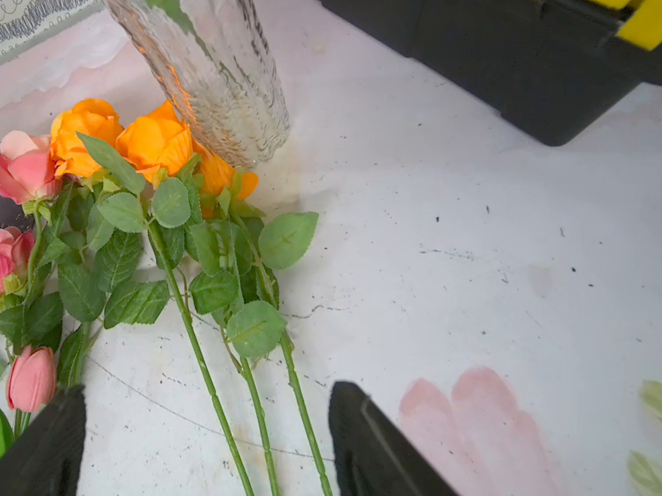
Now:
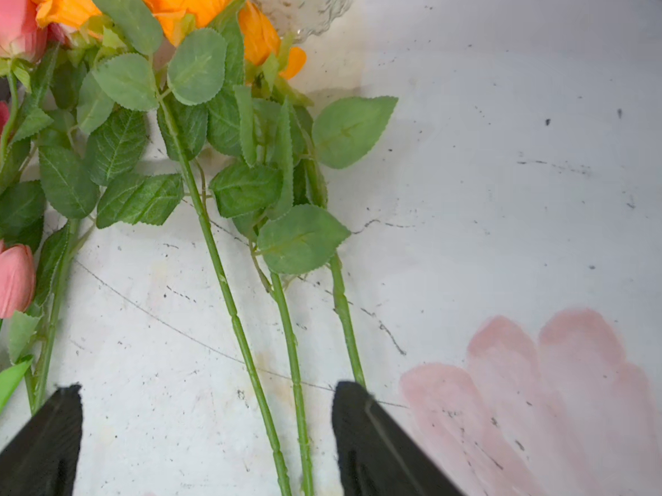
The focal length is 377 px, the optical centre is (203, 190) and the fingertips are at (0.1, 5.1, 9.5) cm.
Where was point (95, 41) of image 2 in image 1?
[98, 182]
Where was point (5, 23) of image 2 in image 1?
[32, 177]
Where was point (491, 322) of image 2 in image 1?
[415, 384]
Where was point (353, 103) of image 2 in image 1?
[289, 217]
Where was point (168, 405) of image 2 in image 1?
[167, 479]
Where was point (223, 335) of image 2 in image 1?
[208, 413]
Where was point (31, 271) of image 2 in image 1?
[53, 369]
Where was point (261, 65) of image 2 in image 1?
[218, 196]
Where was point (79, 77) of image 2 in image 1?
[88, 206]
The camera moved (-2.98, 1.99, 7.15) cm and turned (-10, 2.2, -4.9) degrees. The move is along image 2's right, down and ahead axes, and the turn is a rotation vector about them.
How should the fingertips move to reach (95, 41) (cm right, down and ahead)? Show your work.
Same point in image 1: (98, 182)
Lens distortion: small, but non-square pixels can throw off triangulation
Depth ≈ 26.1 cm
Right of the camera ≈ -7.5 cm
Down from the camera ≈ -9.6 cm
Offset = (right, down, depth) - fingertips = (-7.5, -9.6, 26.1) - (0.1, 5.1, 9.5) = (-7.6, -14.7, 16.6) cm
Between the fingers? no
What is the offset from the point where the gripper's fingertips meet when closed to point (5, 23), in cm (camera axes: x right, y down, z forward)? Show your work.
Same point in image 1: (32, 177)
Lens distortion: small, but non-square pixels can throw off triangulation
Depth ≈ 23.3 cm
Right of the camera ≈ -12.3 cm
Down from the camera ≈ -9.6 cm
Offset = (right, down, depth) - fingertips = (-12.3, -9.6, 23.3) - (0.1, 5.1, 9.5) = (-12.4, -14.7, 13.8) cm
Between the fingers? no
